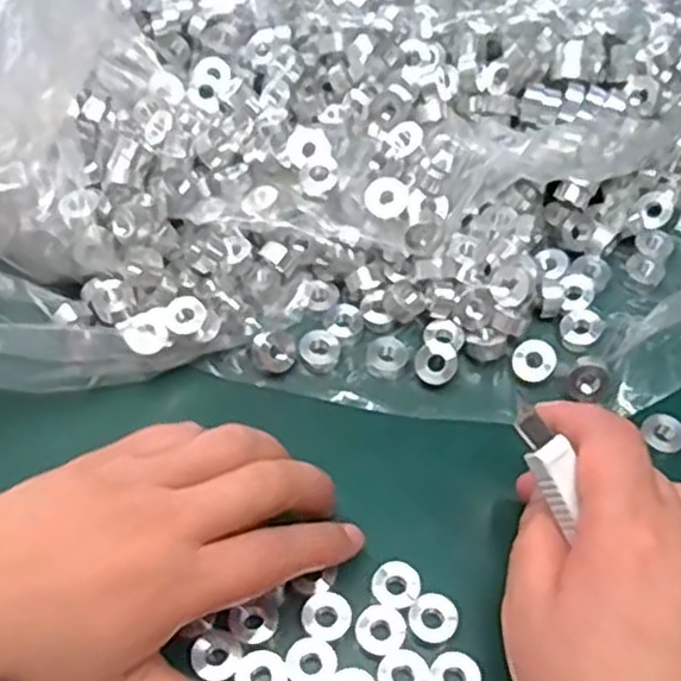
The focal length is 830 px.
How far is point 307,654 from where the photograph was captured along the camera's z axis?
283mm

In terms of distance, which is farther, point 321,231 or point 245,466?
point 321,231

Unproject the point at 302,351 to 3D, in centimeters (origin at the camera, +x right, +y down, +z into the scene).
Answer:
(-1.7, 0.6, 36.5)

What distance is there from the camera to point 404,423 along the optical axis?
0.350 meters

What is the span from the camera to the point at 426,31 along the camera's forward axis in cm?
42.3

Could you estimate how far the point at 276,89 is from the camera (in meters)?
0.431

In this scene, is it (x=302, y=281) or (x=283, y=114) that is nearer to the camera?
(x=302, y=281)

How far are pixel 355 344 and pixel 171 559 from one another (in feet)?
0.479

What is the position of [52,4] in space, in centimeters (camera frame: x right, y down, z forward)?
(-12.4, -14.3, 37.2)

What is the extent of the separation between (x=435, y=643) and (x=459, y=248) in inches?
6.99

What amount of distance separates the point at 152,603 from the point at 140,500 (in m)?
0.033

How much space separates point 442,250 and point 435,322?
3.5 cm

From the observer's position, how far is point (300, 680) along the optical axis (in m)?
0.278

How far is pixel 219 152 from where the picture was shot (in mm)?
393

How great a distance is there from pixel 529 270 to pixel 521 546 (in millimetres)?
145

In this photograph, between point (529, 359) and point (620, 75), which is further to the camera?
point (620, 75)

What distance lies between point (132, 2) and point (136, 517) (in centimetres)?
31.8

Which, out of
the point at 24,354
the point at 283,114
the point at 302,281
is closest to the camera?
the point at 24,354

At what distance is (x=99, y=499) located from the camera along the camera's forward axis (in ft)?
0.871

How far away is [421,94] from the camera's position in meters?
0.397

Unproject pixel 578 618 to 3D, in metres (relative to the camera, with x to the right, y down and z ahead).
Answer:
(0.068, 0.080, 0.231)

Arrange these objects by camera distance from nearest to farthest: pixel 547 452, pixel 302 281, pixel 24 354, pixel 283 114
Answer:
pixel 547 452 < pixel 24 354 < pixel 302 281 < pixel 283 114

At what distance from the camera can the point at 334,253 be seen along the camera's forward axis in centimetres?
38.3
